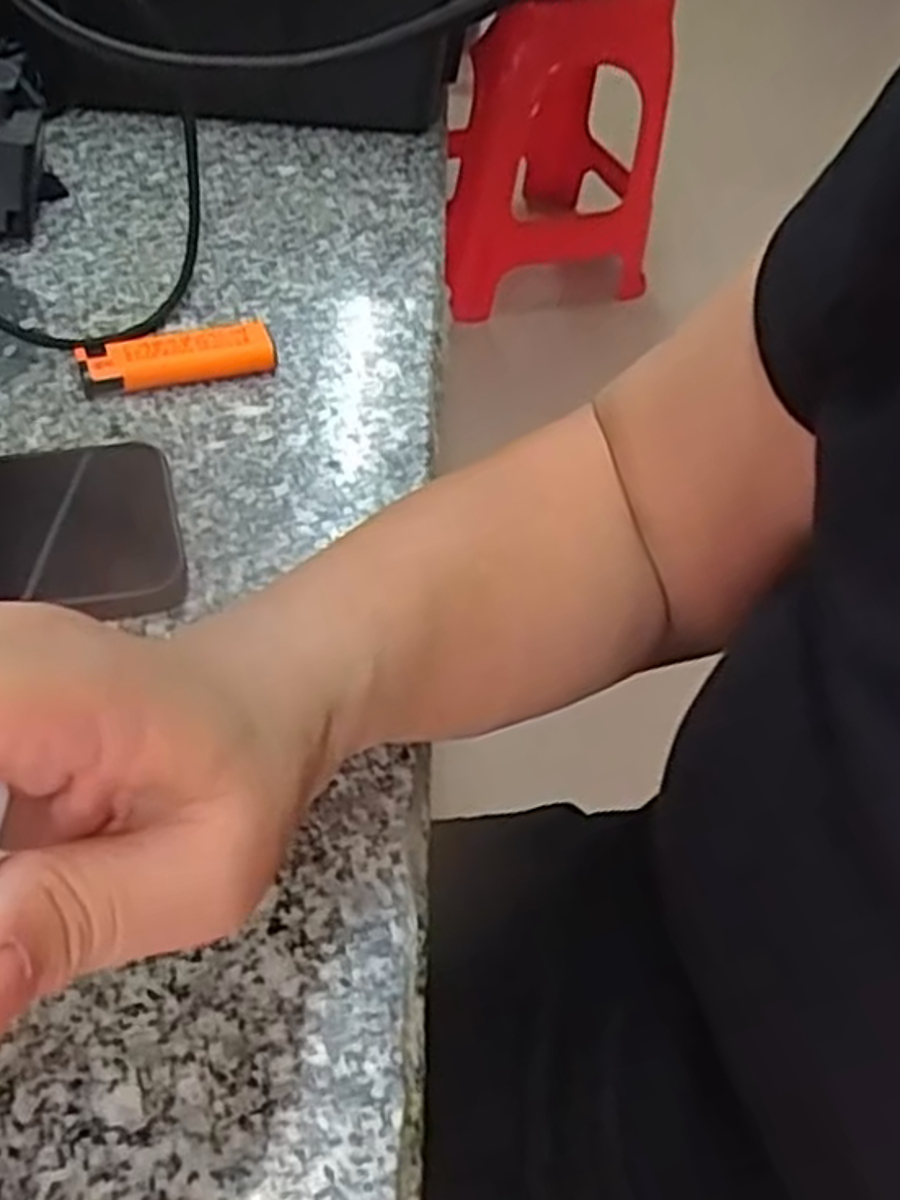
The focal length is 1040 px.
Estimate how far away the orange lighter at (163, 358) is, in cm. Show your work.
Opposite edges: (80, 373), (275, 346)
True size ≈ 8.1 cm
Apparent size = √((275 − 80)² + (373 − 346)²) = 197 px
Depth = focal length × true size ÷ apparent size = 1040 × 8.1 ÷ 197 = 42.8 cm
